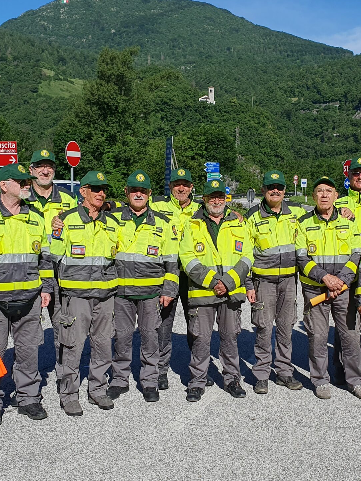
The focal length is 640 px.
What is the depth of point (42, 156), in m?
4.87
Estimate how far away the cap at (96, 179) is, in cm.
466.0
